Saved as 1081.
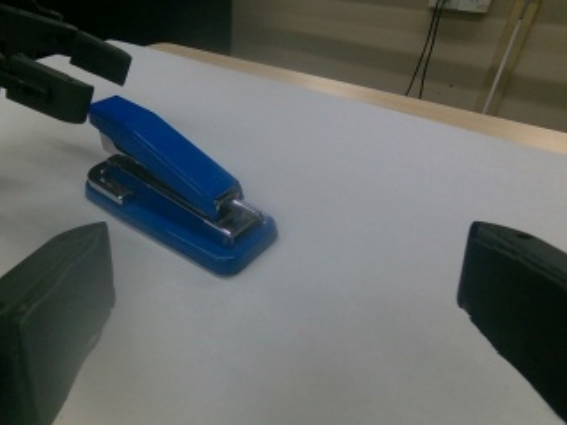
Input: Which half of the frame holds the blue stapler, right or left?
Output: left
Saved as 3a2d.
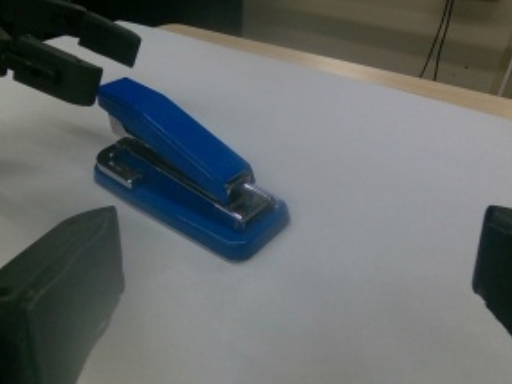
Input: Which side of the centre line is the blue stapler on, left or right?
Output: left
